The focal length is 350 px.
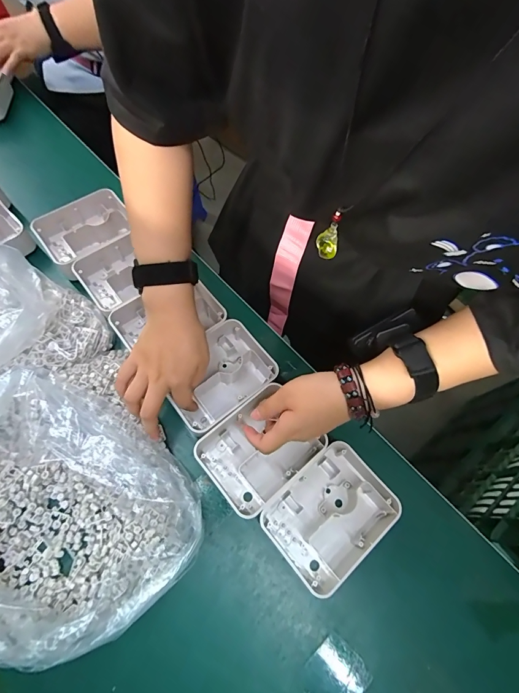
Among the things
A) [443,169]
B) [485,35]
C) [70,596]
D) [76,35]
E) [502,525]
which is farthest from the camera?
[76,35]

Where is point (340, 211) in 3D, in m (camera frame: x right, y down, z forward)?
(0.059, -0.099, 0.253)

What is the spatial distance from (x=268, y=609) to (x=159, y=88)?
48.2cm

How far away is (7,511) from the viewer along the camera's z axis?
353 millimetres

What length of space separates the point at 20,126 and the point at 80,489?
68.2cm

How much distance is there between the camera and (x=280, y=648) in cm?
34.0

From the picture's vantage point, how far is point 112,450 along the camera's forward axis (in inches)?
13.34

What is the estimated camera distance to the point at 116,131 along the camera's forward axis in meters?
0.329

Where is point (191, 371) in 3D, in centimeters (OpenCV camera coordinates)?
(-7.2, 2.7, 36.5)

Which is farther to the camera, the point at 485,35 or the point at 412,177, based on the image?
the point at 412,177

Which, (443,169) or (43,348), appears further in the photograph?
(43,348)

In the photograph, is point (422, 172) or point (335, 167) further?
point (335, 167)

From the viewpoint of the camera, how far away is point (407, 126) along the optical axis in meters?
0.184

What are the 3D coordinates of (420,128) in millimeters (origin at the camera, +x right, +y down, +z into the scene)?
(84, -113, 180)

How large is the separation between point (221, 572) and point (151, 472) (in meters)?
0.131

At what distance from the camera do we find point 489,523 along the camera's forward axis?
52.0cm

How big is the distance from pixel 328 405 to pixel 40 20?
32.63 inches

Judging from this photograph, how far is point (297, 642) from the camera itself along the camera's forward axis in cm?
34.2

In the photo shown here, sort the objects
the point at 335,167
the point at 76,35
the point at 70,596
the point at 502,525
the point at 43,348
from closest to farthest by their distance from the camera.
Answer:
1. the point at 335,167
2. the point at 70,596
3. the point at 43,348
4. the point at 502,525
5. the point at 76,35

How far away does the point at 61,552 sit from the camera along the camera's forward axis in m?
0.354

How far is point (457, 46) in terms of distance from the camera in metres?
0.151

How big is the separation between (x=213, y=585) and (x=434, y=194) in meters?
0.401

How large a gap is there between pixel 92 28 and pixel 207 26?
0.666 metres
